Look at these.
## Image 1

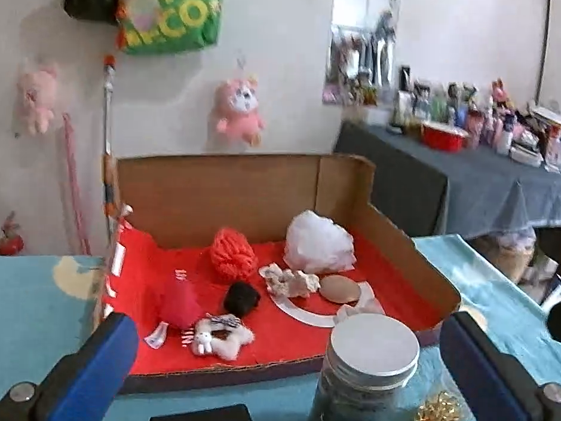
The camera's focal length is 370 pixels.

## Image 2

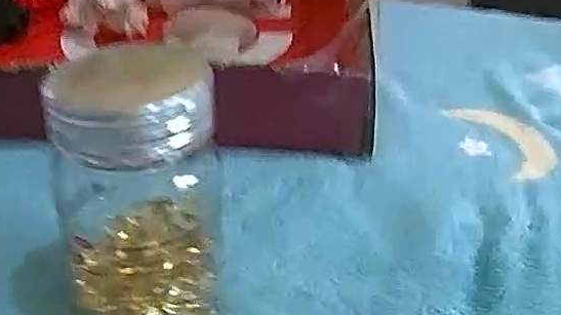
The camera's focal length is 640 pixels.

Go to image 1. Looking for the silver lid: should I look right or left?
right
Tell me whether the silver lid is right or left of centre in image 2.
left
